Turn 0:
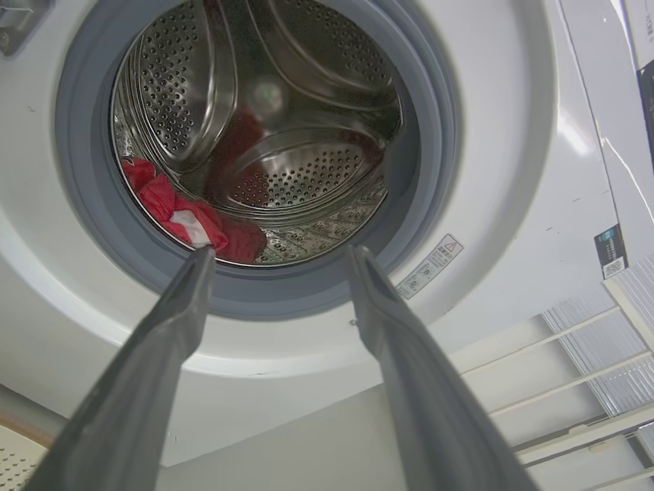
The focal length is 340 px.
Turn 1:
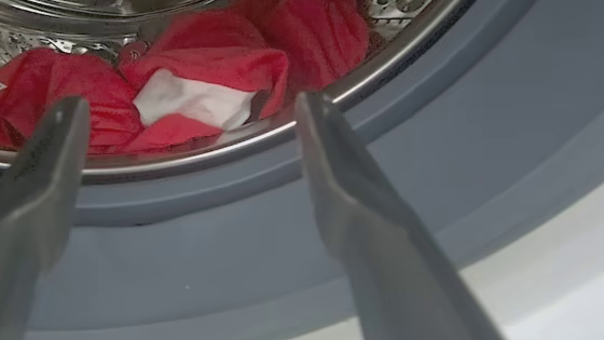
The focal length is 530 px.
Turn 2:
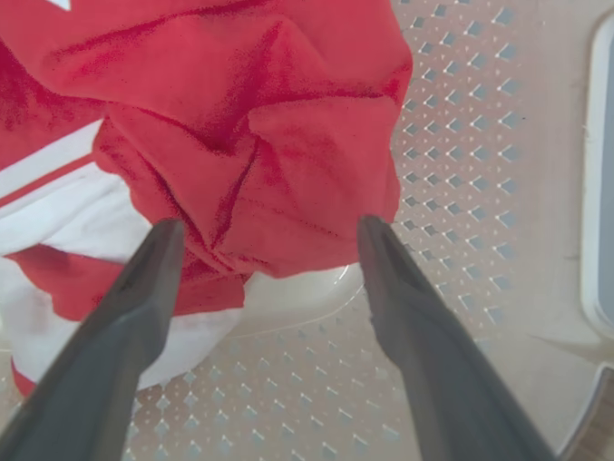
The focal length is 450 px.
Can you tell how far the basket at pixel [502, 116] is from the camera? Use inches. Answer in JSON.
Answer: {"answer_in": 7.5}
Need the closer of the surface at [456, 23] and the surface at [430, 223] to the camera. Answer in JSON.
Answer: {"answer": "surface at [456, 23]"}
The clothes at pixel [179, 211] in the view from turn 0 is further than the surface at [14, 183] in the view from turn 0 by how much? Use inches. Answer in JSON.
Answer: {"answer_in": 7.5}
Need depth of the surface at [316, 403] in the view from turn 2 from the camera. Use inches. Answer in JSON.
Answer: {"answer_in": 8.5}
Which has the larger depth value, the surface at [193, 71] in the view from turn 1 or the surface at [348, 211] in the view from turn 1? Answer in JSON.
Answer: {"answer": "surface at [193, 71] in the view from turn 1"}
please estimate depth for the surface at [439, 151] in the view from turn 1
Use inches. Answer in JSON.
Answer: {"answer_in": 8.1}
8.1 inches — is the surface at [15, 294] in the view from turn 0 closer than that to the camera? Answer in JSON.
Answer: {"answer": false}
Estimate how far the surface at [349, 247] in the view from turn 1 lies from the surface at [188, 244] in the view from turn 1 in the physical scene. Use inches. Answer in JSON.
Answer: {"answer_in": 5.5}
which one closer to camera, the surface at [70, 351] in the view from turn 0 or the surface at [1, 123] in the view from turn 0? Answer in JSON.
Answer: {"answer": "surface at [1, 123] in the view from turn 0"}
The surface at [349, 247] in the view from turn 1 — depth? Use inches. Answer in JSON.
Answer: {"answer_in": 3.4}
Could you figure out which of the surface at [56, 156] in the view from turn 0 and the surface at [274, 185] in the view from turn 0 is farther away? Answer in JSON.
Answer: {"answer": "surface at [274, 185] in the view from turn 0"}
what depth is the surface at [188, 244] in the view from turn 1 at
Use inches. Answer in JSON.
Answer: {"answer_in": 8.4}
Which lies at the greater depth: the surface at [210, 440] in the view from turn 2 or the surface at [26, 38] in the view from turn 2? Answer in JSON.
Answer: {"answer": "surface at [210, 440] in the view from turn 2"}
